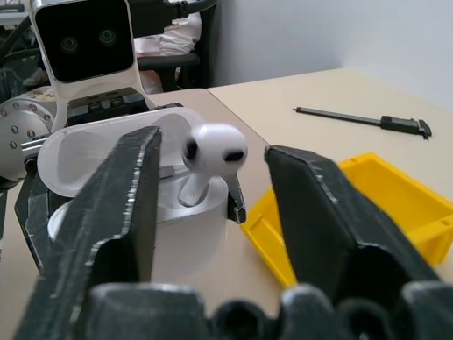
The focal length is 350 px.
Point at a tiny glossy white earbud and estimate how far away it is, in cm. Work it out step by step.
Location: (212, 152)
Edge pixels: (185, 163), (239, 168)
Apparent span = √((239 − 185)² + (168 − 163)²) = 54 px
Physical span ≈ 1.7 cm
Distance = focal length × physical span ÷ apparent span = 350 × 1.7 ÷ 54 = 11.0 cm
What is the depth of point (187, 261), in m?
0.12
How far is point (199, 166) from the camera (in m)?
0.10
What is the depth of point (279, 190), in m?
0.09
